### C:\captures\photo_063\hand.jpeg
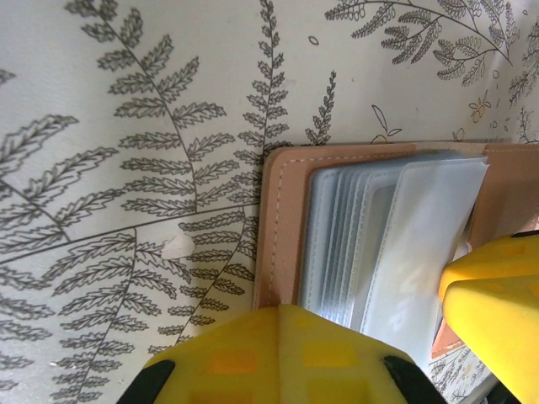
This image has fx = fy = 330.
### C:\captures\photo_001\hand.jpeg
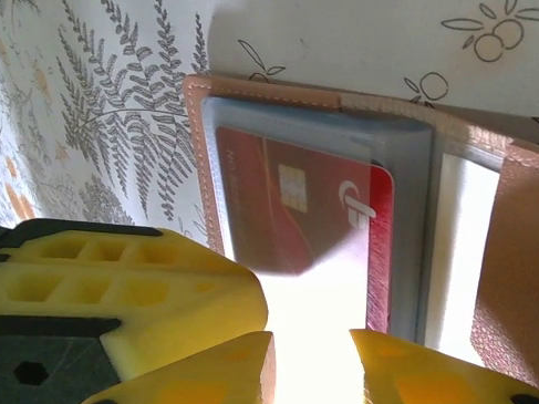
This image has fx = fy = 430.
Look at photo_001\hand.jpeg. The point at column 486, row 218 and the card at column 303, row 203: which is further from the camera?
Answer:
card at column 303, row 203
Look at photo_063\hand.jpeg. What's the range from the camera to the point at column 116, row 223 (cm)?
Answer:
6.3
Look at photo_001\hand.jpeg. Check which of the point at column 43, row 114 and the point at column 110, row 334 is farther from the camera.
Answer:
point at column 43, row 114
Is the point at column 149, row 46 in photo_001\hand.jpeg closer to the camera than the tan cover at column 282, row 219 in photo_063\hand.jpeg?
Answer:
Nope.
